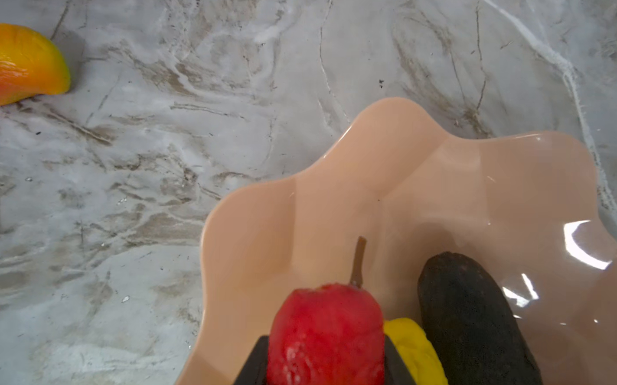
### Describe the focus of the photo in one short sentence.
The photo is slightly soft, with the nearest object at the bottom looking blurry.

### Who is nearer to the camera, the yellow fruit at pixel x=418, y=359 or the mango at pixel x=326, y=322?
mango

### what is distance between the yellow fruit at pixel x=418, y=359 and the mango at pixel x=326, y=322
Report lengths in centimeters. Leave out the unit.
8.0

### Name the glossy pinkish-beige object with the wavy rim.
a bowl

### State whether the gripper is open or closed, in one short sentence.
The gripper appears to be partly closed around a red object.

